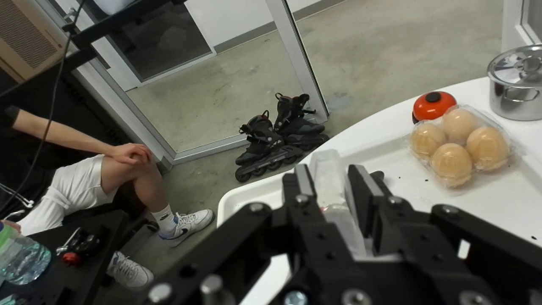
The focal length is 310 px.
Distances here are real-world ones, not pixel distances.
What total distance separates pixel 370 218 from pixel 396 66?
212.7 cm

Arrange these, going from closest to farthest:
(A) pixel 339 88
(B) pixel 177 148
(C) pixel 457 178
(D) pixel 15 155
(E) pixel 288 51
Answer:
1. (C) pixel 457 178
2. (D) pixel 15 155
3. (E) pixel 288 51
4. (A) pixel 339 88
5. (B) pixel 177 148

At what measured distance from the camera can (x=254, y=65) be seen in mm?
2943

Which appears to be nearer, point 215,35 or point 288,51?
point 288,51

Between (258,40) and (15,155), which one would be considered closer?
(15,155)

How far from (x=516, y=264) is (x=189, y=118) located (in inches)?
109.16

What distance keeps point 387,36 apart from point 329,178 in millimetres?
2506

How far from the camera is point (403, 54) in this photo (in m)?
2.10

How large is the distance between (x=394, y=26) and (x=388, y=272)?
8.880ft

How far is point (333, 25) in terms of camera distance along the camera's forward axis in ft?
9.52

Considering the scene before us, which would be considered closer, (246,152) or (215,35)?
(246,152)

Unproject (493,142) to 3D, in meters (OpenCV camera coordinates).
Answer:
(0.270, -0.013, 0.375)

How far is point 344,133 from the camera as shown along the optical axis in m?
0.59

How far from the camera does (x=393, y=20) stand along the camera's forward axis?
2475 millimetres

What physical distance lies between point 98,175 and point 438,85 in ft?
5.81

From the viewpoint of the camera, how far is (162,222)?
1.62 metres

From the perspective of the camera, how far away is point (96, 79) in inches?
76.73

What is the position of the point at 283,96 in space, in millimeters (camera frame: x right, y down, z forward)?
(80, -339, 1868)

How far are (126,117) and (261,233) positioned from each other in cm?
223.5

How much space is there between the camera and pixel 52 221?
1.18 metres

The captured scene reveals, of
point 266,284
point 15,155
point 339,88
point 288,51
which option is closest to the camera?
point 266,284

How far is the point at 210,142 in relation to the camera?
231.0cm

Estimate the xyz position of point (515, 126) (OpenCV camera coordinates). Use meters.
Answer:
(0.352, -0.039, 0.447)
